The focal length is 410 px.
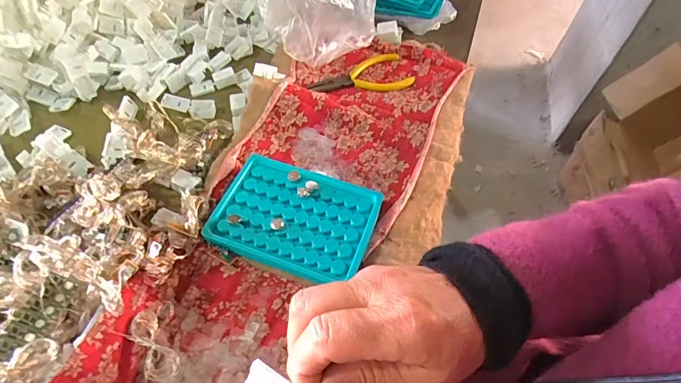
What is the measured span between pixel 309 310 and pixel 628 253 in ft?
0.71

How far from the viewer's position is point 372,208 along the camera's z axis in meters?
0.37

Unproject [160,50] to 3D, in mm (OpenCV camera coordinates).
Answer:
(-215, -169, 495)

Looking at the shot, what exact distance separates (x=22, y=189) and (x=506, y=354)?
1.343 ft

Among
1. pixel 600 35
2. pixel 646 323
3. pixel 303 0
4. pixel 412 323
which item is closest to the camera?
pixel 412 323

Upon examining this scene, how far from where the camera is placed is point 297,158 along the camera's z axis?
1.379 ft

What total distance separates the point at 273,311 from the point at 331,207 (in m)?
0.10

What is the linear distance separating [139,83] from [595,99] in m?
1.17

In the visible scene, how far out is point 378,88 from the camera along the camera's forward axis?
482 millimetres

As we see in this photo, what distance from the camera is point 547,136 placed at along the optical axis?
4.562 feet

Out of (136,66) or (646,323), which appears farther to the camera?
(136,66)

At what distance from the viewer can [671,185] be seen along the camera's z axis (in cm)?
31.4

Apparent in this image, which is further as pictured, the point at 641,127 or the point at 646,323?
the point at 641,127

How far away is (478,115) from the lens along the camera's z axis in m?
1.45

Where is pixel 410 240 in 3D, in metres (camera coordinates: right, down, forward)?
(0.062, 0.044, 0.368)

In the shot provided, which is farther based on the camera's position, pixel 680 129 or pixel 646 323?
pixel 680 129

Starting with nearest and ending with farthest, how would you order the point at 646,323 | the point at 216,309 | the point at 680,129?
the point at 646,323 → the point at 216,309 → the point at 680,129

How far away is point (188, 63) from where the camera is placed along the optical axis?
1.622 feet

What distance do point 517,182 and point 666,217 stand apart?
1.06 m

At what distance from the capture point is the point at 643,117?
1010mm

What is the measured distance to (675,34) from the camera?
95.6 cm

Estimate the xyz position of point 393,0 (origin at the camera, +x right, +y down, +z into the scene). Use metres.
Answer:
(0.069, -0.250, 0.544)

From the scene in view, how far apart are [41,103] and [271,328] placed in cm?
37.4
